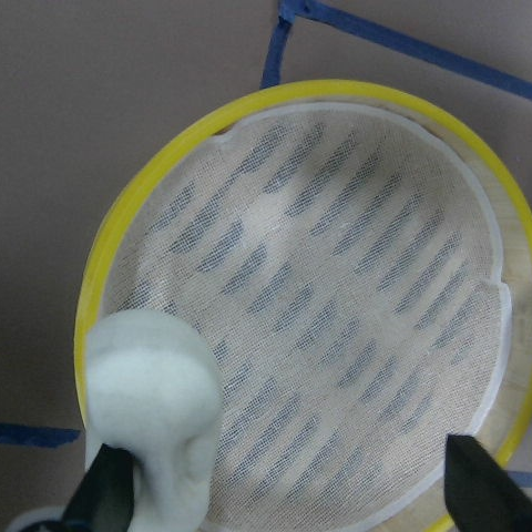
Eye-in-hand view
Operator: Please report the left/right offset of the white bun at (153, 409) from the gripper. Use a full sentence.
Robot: The lateral shift required before the jaws line up with the white bun at (153, 409) is 4.0 cm left.
